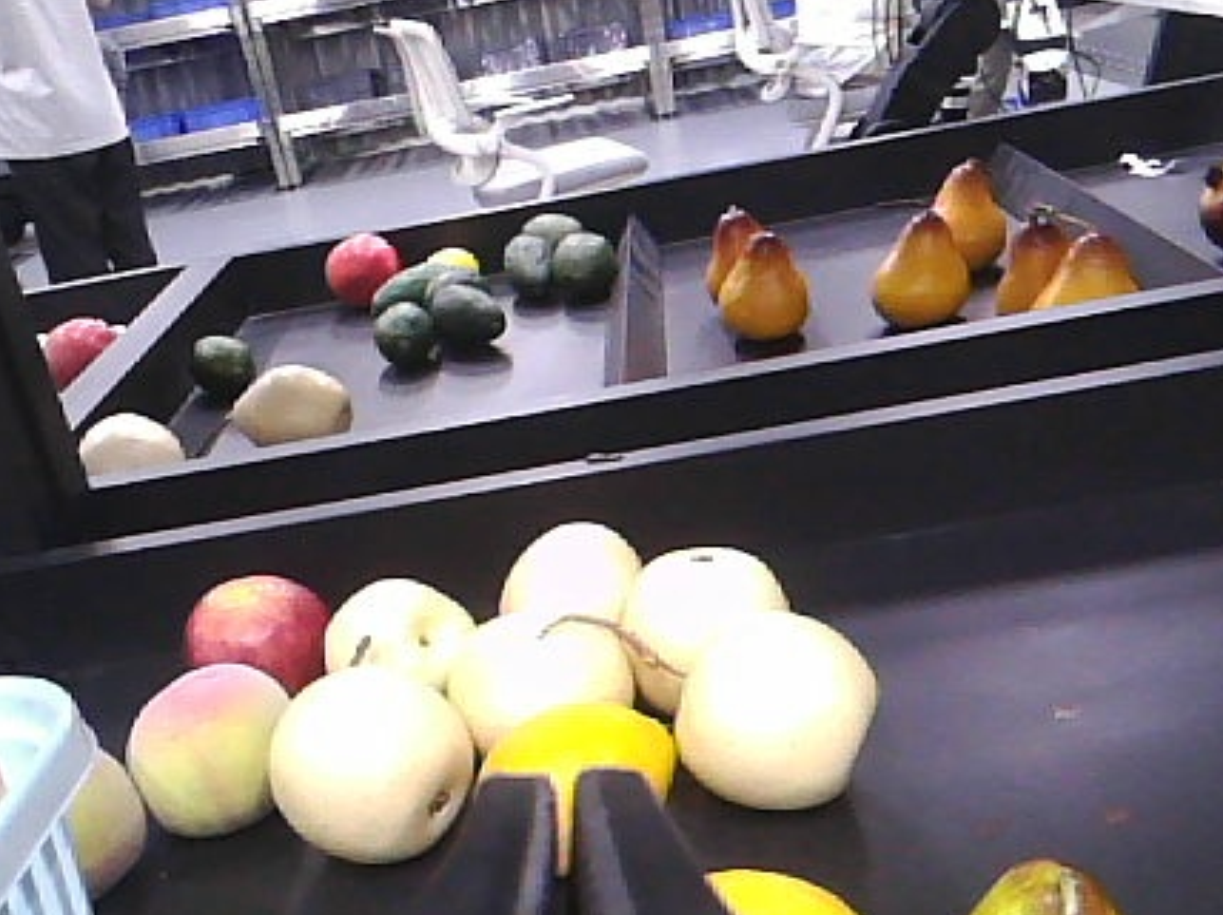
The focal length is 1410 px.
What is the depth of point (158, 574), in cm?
82.5
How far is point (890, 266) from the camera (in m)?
1.132
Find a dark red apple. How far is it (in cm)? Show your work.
Location: (360, 260)
Endpoints: (334, 295), (384, 236)
Size in pixels = √((384 - 334)² + (295 - 236)²) = 77 px
Physical size ≈ 8.4 cm
Depth = focal length × physical size / size in pixels = 1410 × 8.4 / 77 = 153.8 cm
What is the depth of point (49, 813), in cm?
42.1
